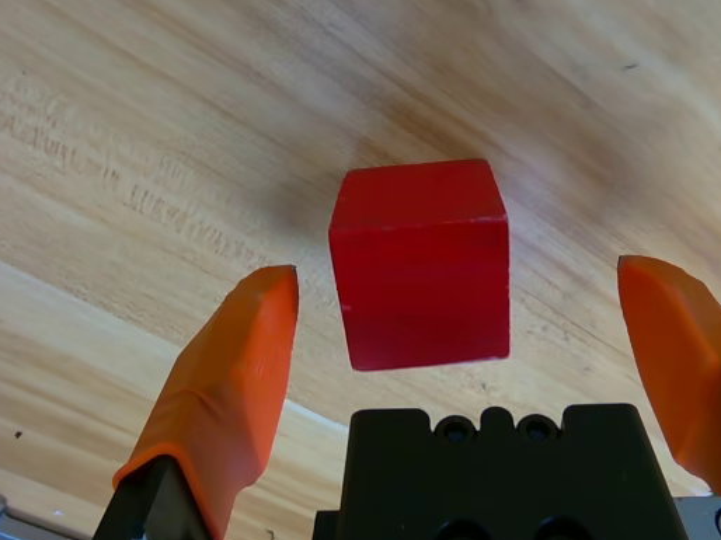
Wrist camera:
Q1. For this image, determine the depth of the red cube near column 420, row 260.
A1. The camera is 0.123 m from the red cube near column 420, row 260.

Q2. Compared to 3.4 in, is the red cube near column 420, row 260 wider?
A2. Nope

